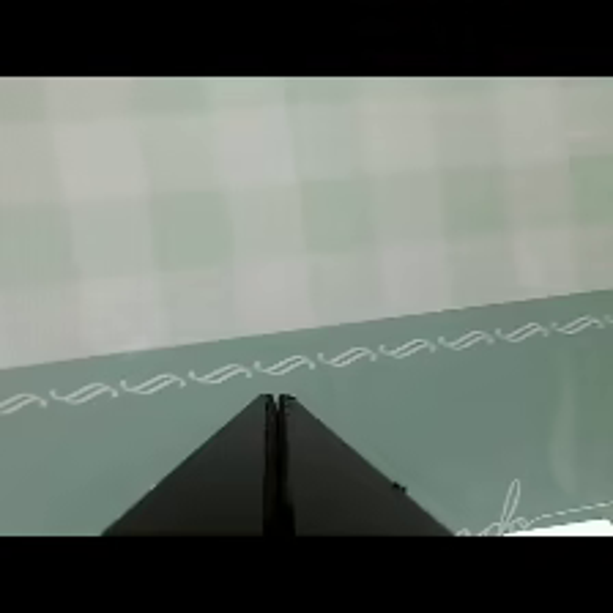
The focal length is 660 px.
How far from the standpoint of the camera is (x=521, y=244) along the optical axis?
1.247 ft

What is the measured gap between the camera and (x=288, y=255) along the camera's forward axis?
35.1cm

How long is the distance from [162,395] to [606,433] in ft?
0.876

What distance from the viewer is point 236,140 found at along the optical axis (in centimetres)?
33.9

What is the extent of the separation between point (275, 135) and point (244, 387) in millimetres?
134

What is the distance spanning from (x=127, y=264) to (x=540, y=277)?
23.5cm

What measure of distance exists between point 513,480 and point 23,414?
0.277 meters

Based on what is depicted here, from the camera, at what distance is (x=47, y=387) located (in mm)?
331

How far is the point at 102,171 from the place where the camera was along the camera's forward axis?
1.072 feet

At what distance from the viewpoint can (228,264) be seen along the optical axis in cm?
34.4

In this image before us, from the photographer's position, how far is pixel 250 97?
0.339 meters

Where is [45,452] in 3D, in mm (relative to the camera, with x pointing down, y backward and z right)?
(69, -334, -122)

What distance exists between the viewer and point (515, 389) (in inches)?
15.17

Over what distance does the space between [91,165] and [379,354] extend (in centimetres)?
18.1

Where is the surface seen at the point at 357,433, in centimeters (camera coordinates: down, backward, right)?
(6.5, -36.7, 4.0)

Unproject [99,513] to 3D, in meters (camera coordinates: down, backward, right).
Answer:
(0.102, -0.343, -0.097)

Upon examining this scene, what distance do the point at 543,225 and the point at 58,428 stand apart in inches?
11.46

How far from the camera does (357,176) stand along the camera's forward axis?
1.162 ft
